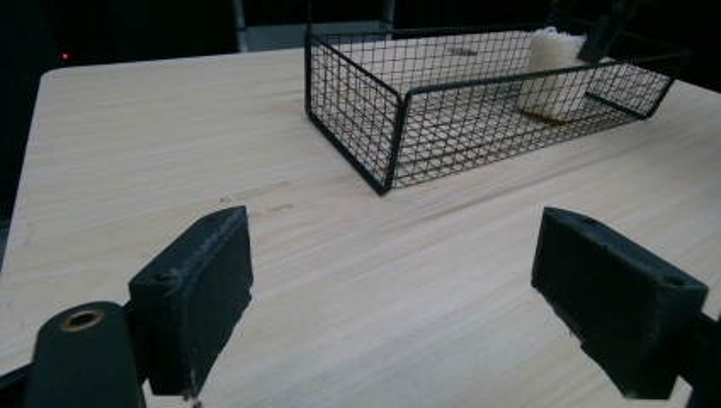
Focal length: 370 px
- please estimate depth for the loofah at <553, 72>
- It's roughly 31.7cm from the lens.
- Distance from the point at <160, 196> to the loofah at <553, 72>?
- Just about 33.2cm.
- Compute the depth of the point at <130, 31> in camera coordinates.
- Approximately 120.9cm.
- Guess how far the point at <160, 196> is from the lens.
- Somewhere near 26.1cm.
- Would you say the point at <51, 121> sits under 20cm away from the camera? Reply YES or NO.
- NO
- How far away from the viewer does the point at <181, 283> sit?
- 6.4cm.
